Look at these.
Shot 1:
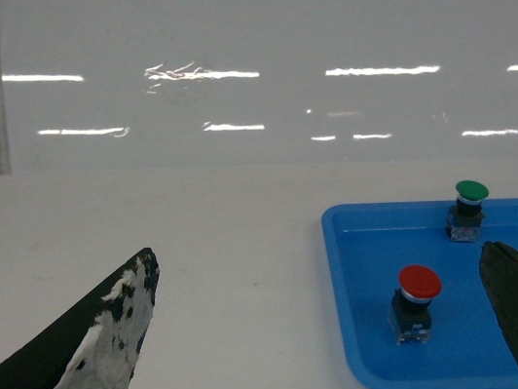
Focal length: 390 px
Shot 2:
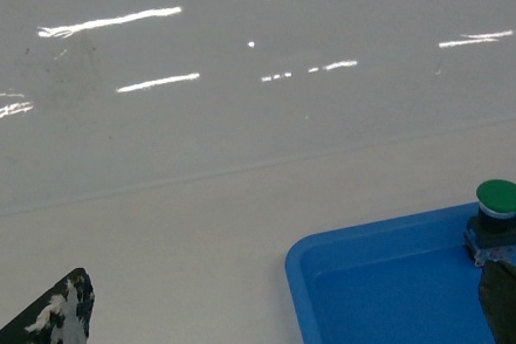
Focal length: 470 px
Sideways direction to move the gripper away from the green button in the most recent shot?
left
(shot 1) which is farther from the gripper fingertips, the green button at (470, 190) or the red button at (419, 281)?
green button
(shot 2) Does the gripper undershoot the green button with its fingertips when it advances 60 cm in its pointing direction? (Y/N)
N.
